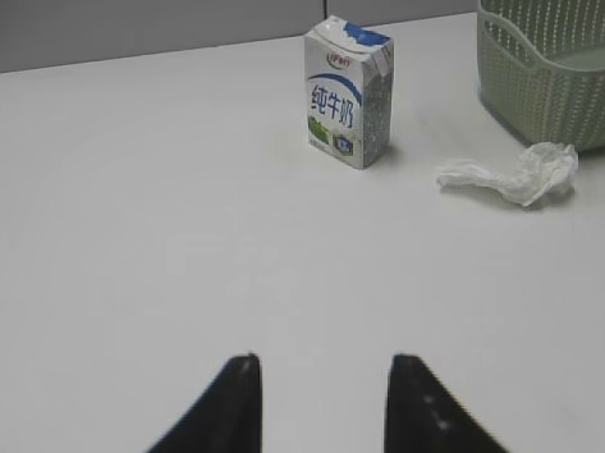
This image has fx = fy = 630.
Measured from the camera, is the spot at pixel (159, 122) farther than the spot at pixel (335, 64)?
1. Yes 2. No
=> 1. Yes
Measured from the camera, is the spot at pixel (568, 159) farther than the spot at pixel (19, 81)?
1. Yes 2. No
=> 2. No
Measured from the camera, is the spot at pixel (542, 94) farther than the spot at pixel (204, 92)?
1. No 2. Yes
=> 1. No
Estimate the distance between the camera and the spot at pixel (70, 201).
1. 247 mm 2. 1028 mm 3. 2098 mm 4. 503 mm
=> 4. 503 mm
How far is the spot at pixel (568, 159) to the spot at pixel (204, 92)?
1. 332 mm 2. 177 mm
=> 1. 332 mm
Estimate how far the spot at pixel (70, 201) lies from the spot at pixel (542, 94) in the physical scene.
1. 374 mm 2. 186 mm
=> 1. 374 mm
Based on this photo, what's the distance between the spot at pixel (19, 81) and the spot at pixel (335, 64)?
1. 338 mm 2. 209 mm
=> 1. 338 mm
